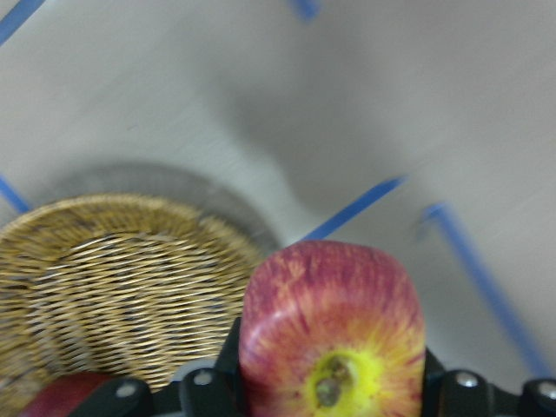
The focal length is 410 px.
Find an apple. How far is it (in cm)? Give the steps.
Pixel: (333, 327)
Opposite edges: (240, 328), (424, 328)
Apparent span = 424 - 240 = 184 px
True span ≈ 5.4 cm
Depth = focal length × true span / apparent span = 410 × 5.4 / 184 = 12.0 cm
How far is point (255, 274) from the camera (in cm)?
13.2
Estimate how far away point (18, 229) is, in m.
0.25
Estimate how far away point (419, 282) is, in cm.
28.4
